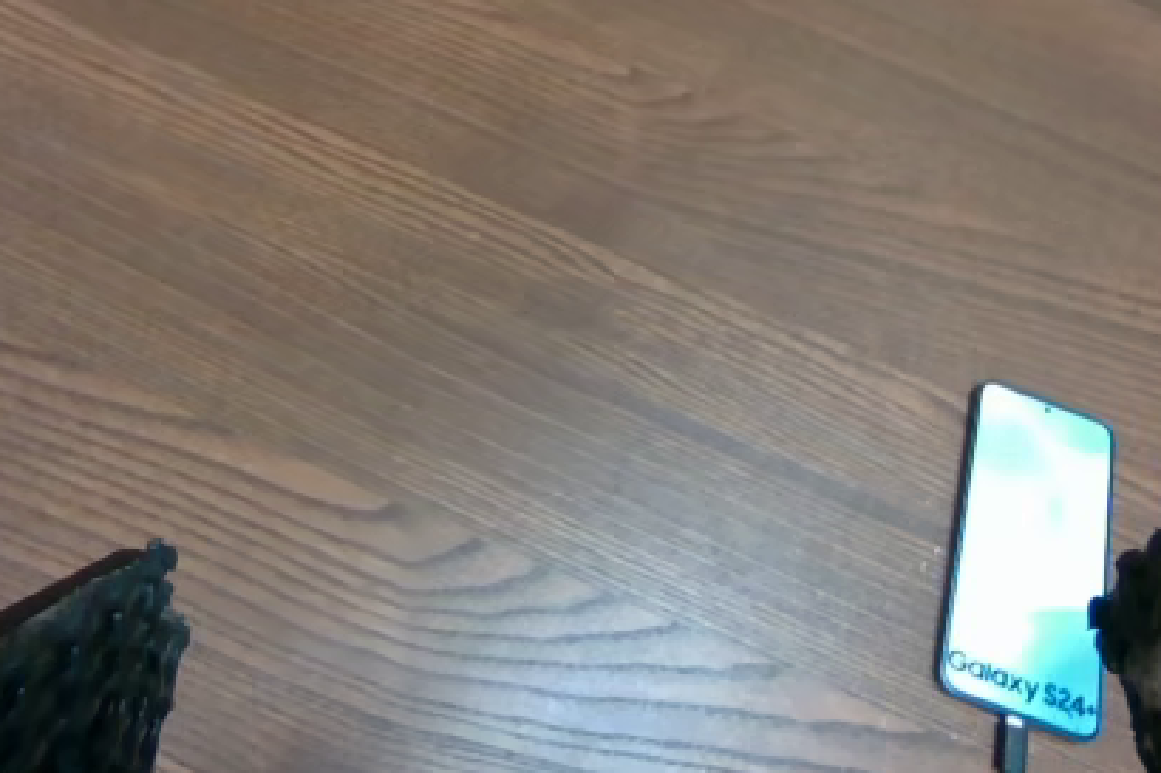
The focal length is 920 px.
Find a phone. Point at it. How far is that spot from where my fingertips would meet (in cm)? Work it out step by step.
Where the fingertips would meet: at (607, 605), depth ≈ 9.5 cm
Phone: at (1032, 536), depth ≈ 44.3 cm
Ahead = object depth − fingertip depth = 44.3 − 9.5 = 34.8 cm
Right of the fingertips ≈ 20.2 cm
Down from the fingertips ≈ 9.1 cm
Distance = √(ahead² + right² + down²) = √(34.8² + 20.2² + 9.1²) = 41.3 cm
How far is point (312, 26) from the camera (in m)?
0.52
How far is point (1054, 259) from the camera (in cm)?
53.5
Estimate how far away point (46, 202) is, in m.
0.44
